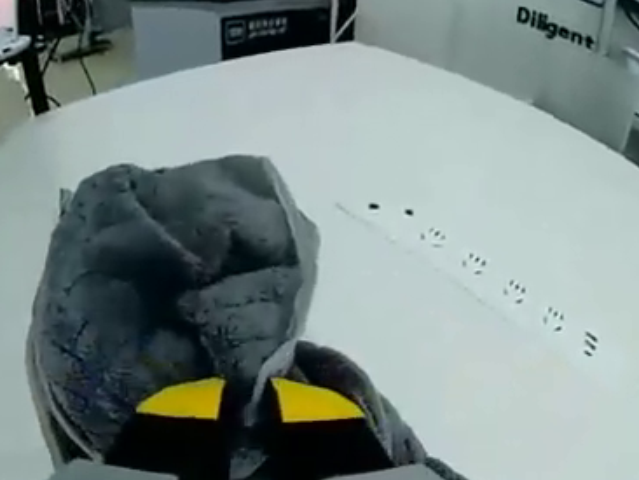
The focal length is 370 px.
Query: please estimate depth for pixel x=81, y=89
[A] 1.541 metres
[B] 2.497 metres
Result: B
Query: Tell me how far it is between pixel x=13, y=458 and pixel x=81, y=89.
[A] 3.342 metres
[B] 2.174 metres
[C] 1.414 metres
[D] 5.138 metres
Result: A
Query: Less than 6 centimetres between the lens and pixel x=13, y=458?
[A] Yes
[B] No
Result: B
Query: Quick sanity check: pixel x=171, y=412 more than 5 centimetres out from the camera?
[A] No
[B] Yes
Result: B
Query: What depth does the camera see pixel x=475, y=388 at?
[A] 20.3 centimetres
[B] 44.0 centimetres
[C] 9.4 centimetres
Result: A
